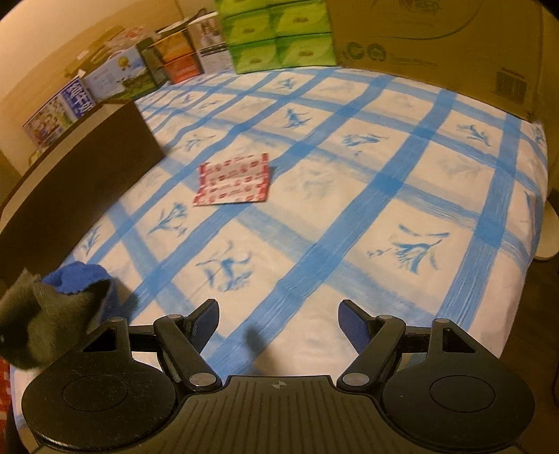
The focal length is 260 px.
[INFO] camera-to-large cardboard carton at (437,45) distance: 279 mm.
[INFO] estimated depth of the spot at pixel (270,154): 318 mm.
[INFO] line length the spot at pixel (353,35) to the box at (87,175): 536 mm.
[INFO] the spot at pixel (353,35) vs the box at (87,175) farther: The spot at pixel (353,35).
